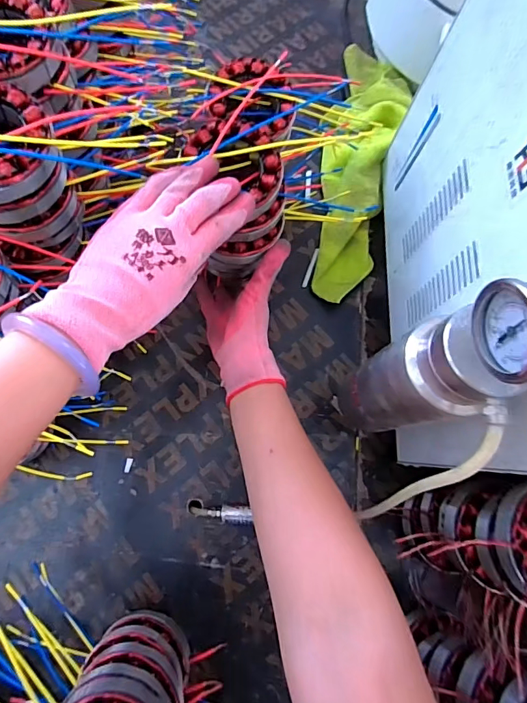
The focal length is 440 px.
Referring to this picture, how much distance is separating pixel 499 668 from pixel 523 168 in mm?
367

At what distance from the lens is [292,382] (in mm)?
532

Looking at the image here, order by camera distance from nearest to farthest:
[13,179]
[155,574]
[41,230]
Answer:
[13,179], [41,230], [155,574]

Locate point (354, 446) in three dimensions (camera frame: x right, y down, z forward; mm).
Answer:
(98, 106, 523)

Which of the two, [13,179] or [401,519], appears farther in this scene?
[401,519]

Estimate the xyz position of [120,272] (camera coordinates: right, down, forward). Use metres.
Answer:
(-0.094, -0.052, 0.269)

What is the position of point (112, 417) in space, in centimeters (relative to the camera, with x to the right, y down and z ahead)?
(-18.5, 7.6, 51.1)

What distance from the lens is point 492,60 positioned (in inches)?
12.58

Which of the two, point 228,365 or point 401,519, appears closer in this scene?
point 228,365

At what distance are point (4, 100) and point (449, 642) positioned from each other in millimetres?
565

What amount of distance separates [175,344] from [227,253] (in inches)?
6.80

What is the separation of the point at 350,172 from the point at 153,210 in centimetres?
33.5

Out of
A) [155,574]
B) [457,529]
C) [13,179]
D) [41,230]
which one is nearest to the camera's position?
[13,179]

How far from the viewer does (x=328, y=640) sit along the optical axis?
0.265 m

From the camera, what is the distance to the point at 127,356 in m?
0.523

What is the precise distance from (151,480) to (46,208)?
31.7cm

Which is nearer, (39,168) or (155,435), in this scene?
(39,168)

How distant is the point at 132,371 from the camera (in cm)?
52.2

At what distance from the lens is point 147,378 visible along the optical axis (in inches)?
20.60

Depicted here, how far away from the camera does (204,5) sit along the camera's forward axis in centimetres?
64.2

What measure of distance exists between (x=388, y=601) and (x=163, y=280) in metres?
0.237

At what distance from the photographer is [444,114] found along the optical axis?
39.3cm

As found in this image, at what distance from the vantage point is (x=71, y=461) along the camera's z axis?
0.500 m
